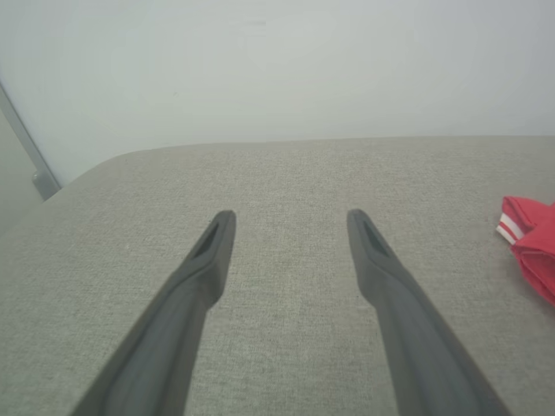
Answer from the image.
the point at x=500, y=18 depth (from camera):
43.7 centimetres.
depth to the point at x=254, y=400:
16.2 centimetres.
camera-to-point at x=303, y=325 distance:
19.1 centimetres.
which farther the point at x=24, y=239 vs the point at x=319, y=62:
The point at x=319, y=62.
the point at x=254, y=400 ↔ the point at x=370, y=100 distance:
55.2 centimetres.
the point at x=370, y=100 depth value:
55.4 centimetres.
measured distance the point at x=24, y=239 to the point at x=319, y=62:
52.2 centimetres.
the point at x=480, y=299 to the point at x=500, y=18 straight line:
53.7 centimetres.
